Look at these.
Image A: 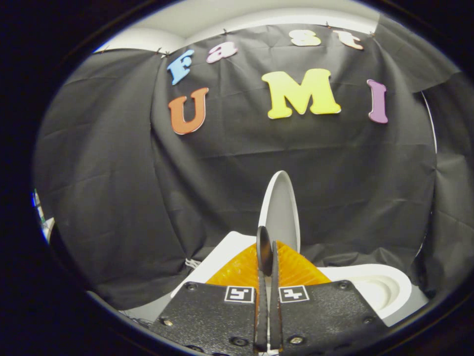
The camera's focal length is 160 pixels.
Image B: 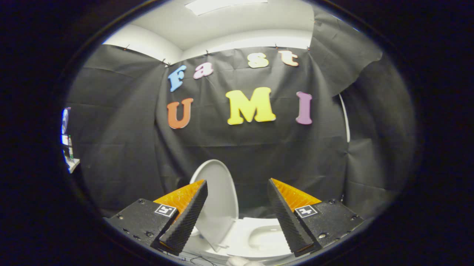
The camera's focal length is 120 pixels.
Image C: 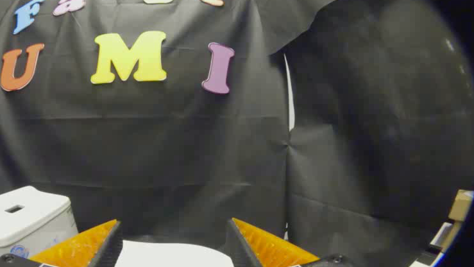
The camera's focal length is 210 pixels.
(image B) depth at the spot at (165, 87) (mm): 1050
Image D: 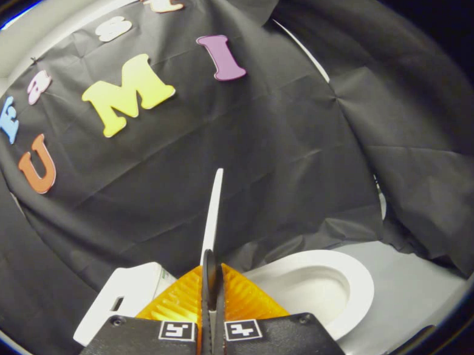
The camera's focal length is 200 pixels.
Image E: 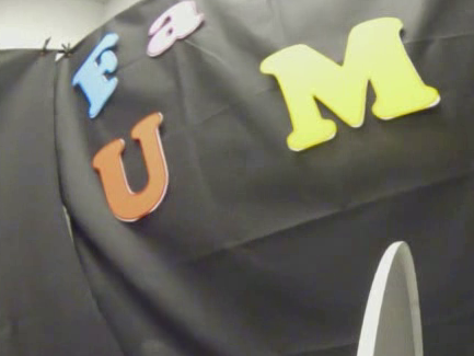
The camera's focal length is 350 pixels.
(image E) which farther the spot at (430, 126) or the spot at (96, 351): spot at (96, 351)
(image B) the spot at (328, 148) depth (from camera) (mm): 814
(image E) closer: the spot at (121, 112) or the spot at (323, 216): spot at (323, 216)
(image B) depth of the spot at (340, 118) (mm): 730
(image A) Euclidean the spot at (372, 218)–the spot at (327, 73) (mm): 1073
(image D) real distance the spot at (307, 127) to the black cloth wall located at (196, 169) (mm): 589
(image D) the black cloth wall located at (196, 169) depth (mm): 896
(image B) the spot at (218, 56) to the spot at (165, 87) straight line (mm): 721
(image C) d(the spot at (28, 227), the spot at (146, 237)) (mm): 878
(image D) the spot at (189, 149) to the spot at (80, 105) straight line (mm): 638
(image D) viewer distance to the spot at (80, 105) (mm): 661
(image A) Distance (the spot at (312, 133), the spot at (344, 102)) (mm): 294
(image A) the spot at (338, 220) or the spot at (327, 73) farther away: spot at (338, 220)
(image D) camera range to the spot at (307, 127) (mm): 890
